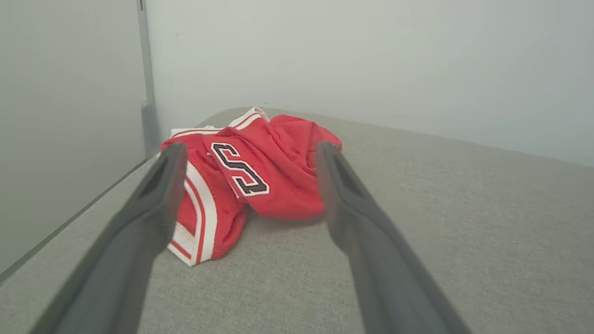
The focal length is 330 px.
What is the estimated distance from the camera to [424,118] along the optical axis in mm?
693

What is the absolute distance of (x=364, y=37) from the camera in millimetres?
647

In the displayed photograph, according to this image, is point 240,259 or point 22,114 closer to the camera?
point 240,259

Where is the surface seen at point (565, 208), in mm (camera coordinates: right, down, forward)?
(282, 43, 370)

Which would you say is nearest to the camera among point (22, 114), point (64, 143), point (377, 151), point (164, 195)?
point (164, 195)

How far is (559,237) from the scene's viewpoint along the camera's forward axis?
329mm

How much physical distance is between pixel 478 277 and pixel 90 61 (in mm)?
759

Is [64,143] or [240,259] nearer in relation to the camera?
[240,259]

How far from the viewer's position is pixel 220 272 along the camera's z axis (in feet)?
0.888

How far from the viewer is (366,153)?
17.39 inches

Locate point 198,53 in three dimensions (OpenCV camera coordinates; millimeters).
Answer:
(-245, -283, 767)

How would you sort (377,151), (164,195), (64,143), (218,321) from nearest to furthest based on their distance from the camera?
(164,195), (218,321), (377,151), (64,143)

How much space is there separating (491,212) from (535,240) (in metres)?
0.043

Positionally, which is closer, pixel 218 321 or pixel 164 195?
pixel 164 195

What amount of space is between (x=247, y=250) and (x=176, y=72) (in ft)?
2.209

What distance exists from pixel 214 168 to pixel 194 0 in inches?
22.81

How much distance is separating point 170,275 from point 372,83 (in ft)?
1.844

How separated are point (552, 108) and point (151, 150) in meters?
0.957

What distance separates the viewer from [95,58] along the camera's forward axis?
64.7 centimetres

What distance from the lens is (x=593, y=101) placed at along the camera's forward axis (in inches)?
23.54

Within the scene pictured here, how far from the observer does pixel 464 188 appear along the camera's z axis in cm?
38.7

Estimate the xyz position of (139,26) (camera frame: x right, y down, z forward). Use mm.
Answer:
(-392, -350, 741)

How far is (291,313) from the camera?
0.821 ft
